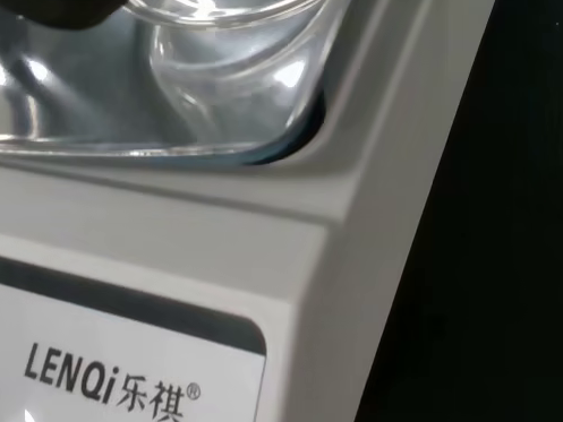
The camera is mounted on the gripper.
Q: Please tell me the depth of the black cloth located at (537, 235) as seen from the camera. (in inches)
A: 7.1 inches
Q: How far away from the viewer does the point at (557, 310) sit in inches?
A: 6.7 inches
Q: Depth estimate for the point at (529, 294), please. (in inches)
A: 6.8 inches
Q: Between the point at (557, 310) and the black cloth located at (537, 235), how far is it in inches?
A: 0.8 inches
